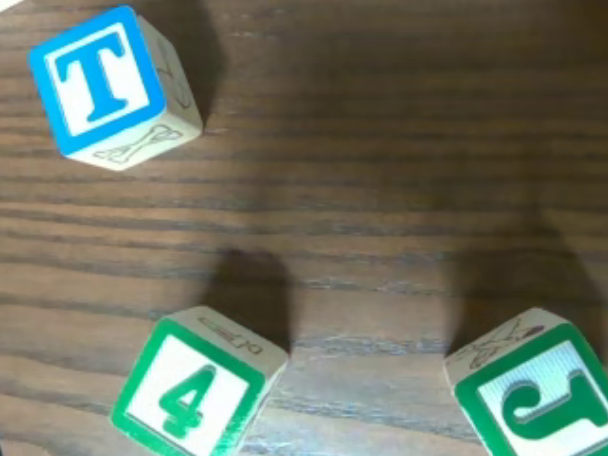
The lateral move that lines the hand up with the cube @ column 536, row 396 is 5 cm right.
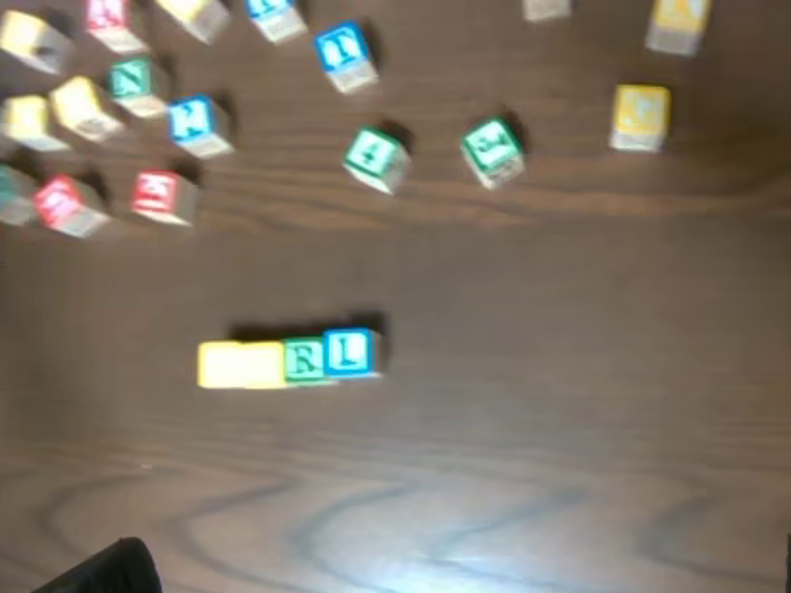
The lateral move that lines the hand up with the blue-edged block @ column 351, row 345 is 7 cm left.
